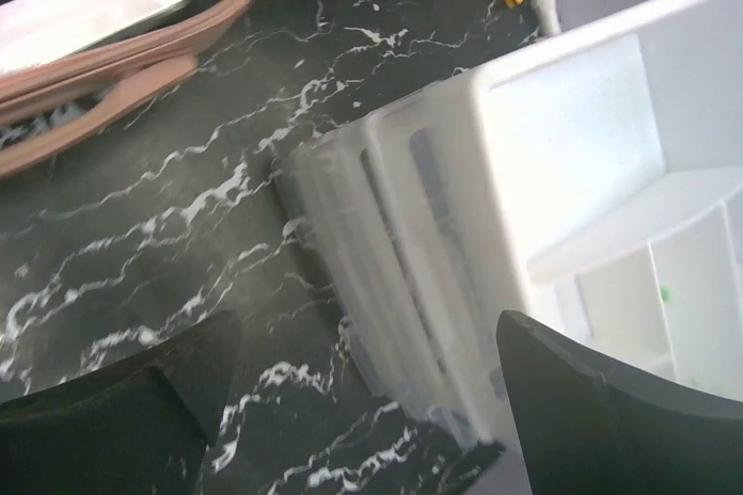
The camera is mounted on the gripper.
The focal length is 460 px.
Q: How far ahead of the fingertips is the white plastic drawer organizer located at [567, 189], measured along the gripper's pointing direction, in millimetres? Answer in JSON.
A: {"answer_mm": 100}
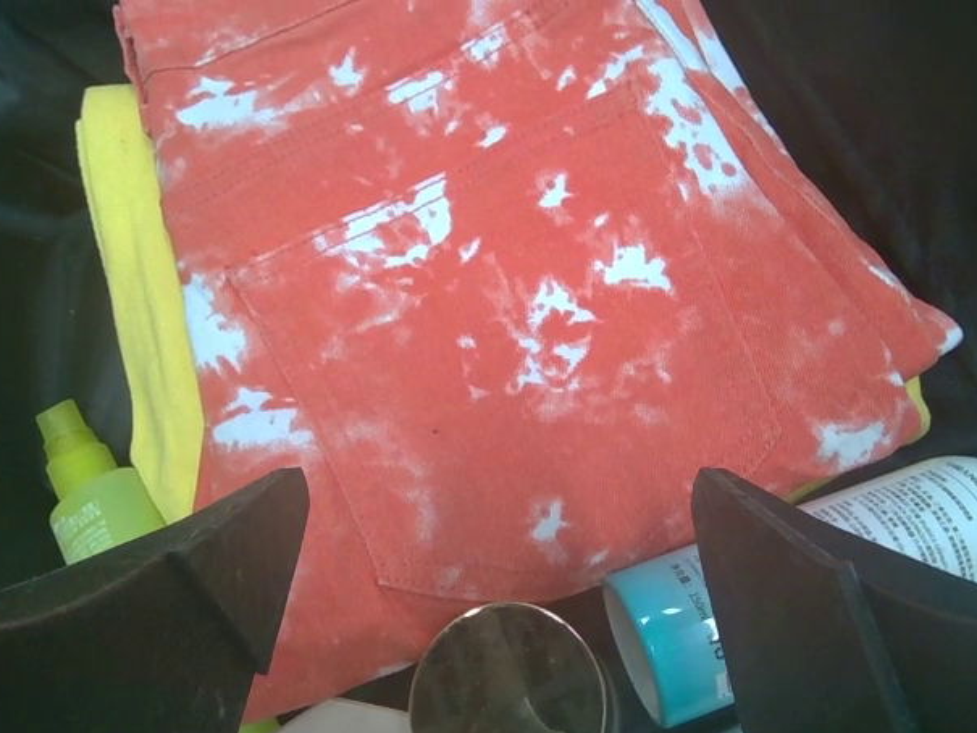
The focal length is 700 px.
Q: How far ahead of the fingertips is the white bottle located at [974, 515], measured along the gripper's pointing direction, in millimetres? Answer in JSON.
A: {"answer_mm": 17}
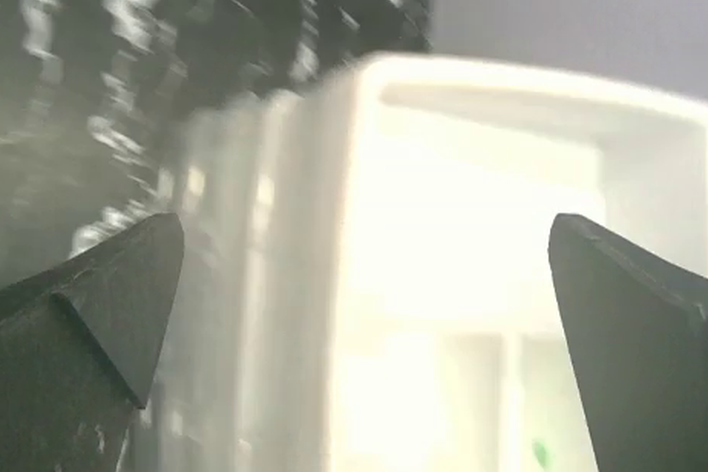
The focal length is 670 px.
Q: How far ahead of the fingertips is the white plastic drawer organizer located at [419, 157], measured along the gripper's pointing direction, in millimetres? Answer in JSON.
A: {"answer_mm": 113}
